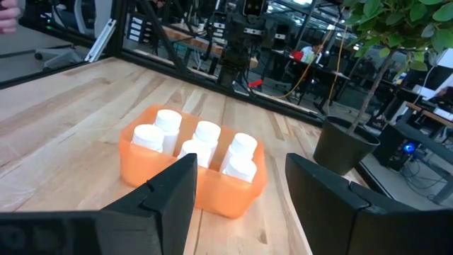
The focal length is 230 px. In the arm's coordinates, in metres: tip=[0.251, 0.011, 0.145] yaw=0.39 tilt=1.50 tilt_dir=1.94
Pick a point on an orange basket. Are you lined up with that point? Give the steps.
Orange basket: at (227, 195)
Going straight down, the gripper lands: below the image
Error right in the image ≈ 0.028 m
Error up in the image ≈ 0.123 m
Image right, in the arm's axes = (cos(yaw), sin(yaw)) = (cos(0.39), sin(0.39)) = (0.925, 0.380)
Image up, in the arm's axes = (-sin(yaw), cos(yaw)) = (-0.380, 0.925)
Move = error right · image right + error up · image up = 0.028 · (0.925, 0.380) + 0.123 · (-0.380, 0.925) = (-0.021, 0.124) m
Goal = tip + move = (0.251, 0.011) + (-0.021, 0.124) = (0.230, 0.135) m
Distance to move = √((-0.021)² + 0.124²) = 0.126 m
Lined up (within 0.02 m)? 0.126 ≥ 0.02, so no
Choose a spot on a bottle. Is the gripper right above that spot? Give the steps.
Bottle: at (168, 119)
Going straight down, the gripper lands: below the image
Error right in the image ≈ -0.065 m
Error up in the image ≈ 0.178 m
Image right, in the arm's axes = (cos(yaw), sin(yaw)) = (cos(0.39), sin(0.39)) = (0.925, 0.380)
Image up, in the arm's axes = (-sin(yaw), cos(yaw)) = (-0.380, 0.925)
Move = error right · image right + error up · image up = -0.065 · (0.925, 0.380) + 0.178 · (-0.380, 0.925) = (-0.128, 0.140) m
Goal = tip + move = (0.251, 0.011) + (-0.128, 0.140) = (0.123, 0.151) m
Distance to move = √((-0.128)² + 0.140²) = 0.190 m
Lined up (within 0.02 m)? 0.190 ≥ 0.02, so no
